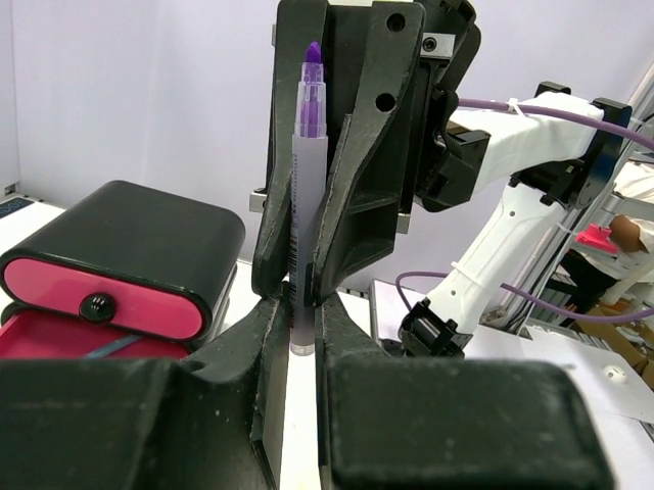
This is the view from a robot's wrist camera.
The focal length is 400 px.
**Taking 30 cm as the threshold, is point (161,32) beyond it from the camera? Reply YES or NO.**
YES

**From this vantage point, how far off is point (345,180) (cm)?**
The depth is 13.4 cm.

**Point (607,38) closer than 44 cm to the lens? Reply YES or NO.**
NO

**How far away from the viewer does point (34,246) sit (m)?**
About 0.358 m from the camera.

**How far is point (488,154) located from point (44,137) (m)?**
Roughly 0.801 m.

